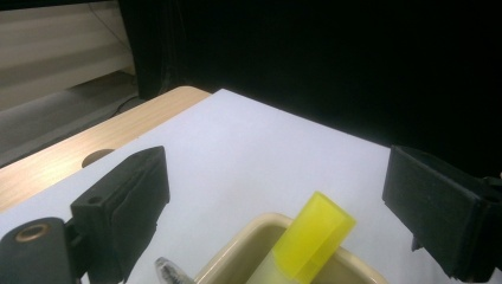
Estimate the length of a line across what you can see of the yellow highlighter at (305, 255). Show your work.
Real size ≈ 2.5 cm
Endpoints: (280, 235), (321, 267)
Apparent size = √((321 - 280)² + (267 - 235)²) = 52 px
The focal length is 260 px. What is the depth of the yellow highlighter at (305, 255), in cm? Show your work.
Depth = focal length × real size / apparent size = 260 × 2.5 / 52 = 12.5 cm
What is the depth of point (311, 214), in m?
0.126
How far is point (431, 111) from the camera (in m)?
0.612
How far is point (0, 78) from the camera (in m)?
1.067
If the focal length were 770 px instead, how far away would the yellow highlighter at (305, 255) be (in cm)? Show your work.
Depth = focal length × real size / apparent size = 770 × 2.5 / 52 = 37.0 cm
